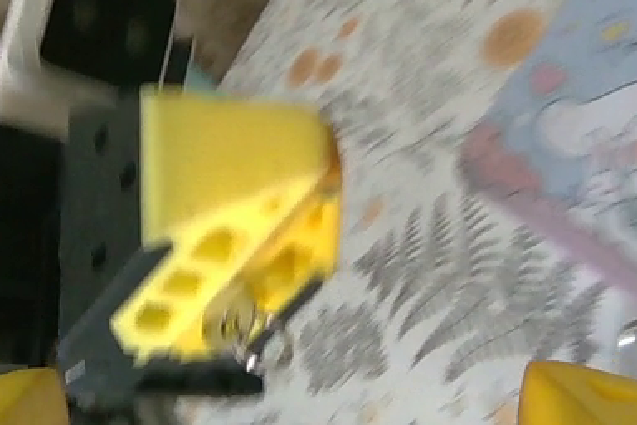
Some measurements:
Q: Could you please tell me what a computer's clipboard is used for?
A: It temporarily holds text, images or files that you have copied or cut so that you can paste them elsewhere.
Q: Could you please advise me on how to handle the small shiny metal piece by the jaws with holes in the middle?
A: Please make sure the jaws have stopped moving, then hold the metal piece gently as they release it so that it doesn't drop.
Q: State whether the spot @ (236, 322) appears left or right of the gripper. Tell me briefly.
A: Left, no doubt.
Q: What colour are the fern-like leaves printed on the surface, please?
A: The fern-like leaves are grey.
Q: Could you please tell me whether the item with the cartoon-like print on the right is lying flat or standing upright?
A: It is lying flat on the patterned surface.
